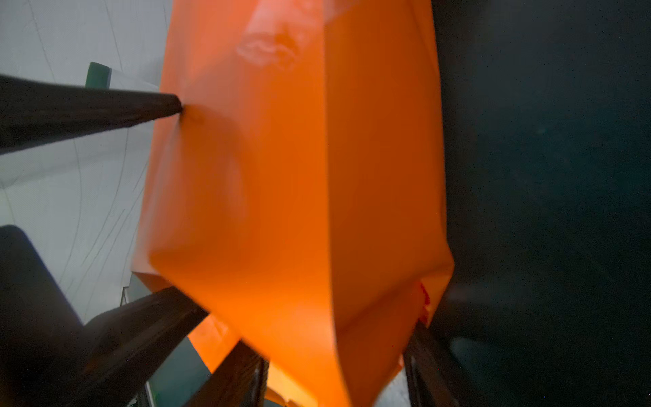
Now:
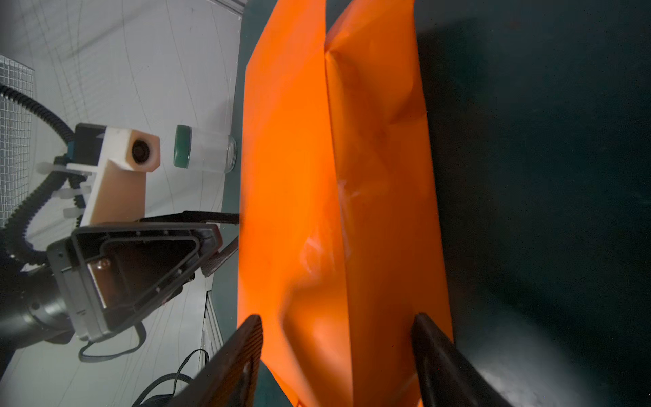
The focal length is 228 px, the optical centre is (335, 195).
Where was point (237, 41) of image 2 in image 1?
out of view
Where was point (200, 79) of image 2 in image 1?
[132, 20]
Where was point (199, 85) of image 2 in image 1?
[130, 27]
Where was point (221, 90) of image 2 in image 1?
[161, 40]
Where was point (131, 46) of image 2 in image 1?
out of view
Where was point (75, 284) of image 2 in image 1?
out of view
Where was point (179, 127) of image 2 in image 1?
[95, 62]
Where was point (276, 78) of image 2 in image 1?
out of view
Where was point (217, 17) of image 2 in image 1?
out of view
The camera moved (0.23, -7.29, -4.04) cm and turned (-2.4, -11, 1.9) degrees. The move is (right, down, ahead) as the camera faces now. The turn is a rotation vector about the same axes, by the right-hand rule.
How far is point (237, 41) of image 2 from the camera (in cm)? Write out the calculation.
Same point in image 1: out of view, so can't triangulate
Estimated depth ≈ 59.4 cm
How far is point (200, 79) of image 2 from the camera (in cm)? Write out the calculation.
Same point in image 1: (132, 20)
Lens distortion: small, but non-square pixels can throw off triangulation
Estimated depth ≈ 56.1 cm
